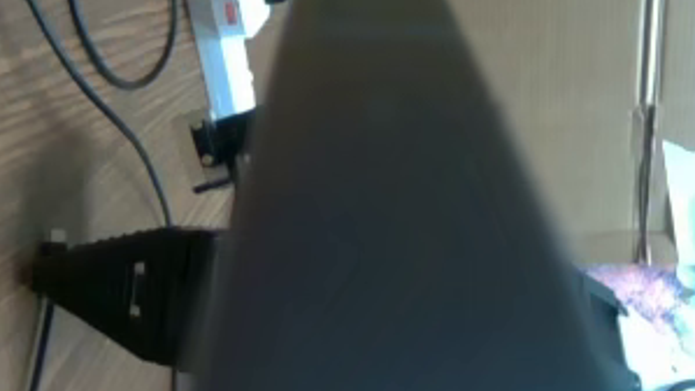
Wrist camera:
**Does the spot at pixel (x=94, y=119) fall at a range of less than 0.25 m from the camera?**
No

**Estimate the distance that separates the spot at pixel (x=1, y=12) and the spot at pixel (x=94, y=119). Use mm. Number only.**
102

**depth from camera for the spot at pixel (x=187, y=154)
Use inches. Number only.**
24.1

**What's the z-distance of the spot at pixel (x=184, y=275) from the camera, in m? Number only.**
0.353

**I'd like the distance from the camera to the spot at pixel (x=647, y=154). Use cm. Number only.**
100.2

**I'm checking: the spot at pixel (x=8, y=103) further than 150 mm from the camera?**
Yes

